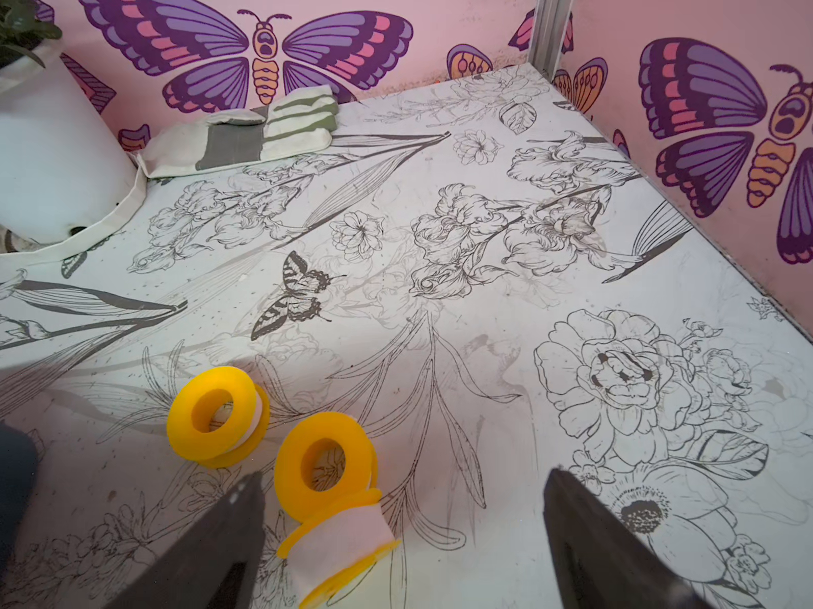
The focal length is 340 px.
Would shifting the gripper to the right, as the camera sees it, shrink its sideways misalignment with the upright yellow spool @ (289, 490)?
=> no
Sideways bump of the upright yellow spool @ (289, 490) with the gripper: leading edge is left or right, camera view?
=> left
